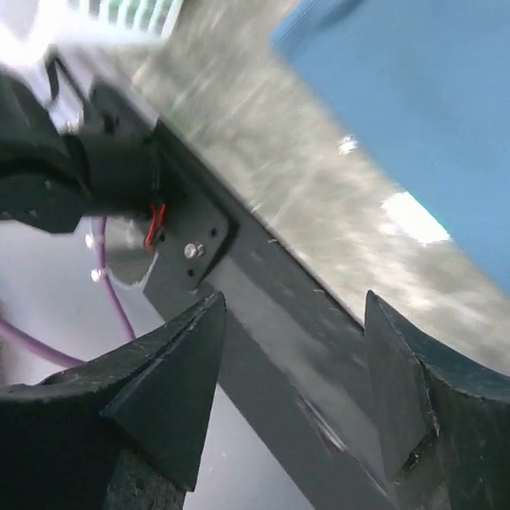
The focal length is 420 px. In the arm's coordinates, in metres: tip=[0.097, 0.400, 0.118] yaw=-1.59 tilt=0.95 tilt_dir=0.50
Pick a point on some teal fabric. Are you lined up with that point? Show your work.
Teal fabric: pixel (496, 106)
Where the gripper would land if lowered vertically: (405, 272)
Offset right in the image: about 0.044 m
Offset up in the image: about 0.084 m
Image right, in the arm's axes = (cos(yaw), sin(yaw)) = (cos(-1.59), sin(-1.59)) = (-0.019, -1.000)
Image up, in the arm's axes = (-sin(yaw), cos(yaw)) = (1.000, -0.019)
Move = offset right * image right + offset up * image up = 0.044 * (-0.019, -1.000) + 0.084 * (1.000, -0.019) = (0.083, -0.046) m
Target = tip + move = (0.097, 0.400) + (0.083, -0.046) = (0.180, 0.354) m
Length of the move = sqrt(0.083^2 + (-0.046)^2) = 0.095 m
Lined up (within 0.02 m)? 0.095 >= 0.02, so no
